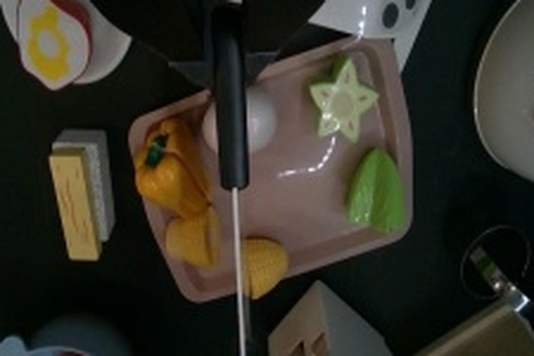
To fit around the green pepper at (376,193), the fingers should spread four centimetres.
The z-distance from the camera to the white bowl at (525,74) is twenty-three centimetres.
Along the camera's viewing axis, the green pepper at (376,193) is twenty-seven centimetres out.
